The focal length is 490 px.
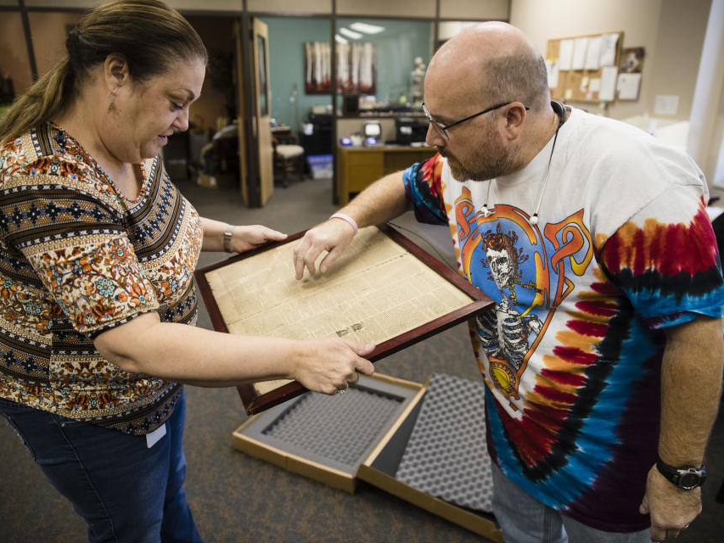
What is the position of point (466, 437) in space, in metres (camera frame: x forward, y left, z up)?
(2.00, -0.42, -0.67)

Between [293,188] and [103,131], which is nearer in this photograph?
[103,131]

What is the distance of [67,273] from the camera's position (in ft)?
2.39

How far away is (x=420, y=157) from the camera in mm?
6541

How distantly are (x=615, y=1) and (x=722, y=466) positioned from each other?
4118 millimetres

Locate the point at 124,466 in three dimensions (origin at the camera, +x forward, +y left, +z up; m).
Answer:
(1.04, 0.50, -0.41)

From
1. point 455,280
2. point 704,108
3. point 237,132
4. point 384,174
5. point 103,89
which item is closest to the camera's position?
point 103,89

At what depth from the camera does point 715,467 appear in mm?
2090

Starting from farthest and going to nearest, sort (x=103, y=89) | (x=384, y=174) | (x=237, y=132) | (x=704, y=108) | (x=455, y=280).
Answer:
(x=237, y=132)
(x=384, y=174)
(x=704, y=108)
(x=455, y=280)
(x=103, y=89)

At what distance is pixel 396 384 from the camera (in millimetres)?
2379

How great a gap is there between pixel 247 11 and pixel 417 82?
2.69m

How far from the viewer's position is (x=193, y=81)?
0.88 metres

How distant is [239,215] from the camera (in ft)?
19.6

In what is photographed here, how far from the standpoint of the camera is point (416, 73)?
7.22 meters

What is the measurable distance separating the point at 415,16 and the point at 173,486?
20.9 ft

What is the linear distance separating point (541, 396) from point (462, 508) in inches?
36.7

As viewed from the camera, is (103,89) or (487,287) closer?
(103,89)

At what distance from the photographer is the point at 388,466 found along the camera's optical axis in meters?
1.90

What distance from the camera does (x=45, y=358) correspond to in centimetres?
92

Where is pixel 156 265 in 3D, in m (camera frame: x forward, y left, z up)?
(0.96, 0.40, 0.01)

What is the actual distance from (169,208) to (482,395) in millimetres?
1685

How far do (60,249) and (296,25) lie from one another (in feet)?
30.8

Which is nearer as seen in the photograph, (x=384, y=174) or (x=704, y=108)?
(x=704, y=108)
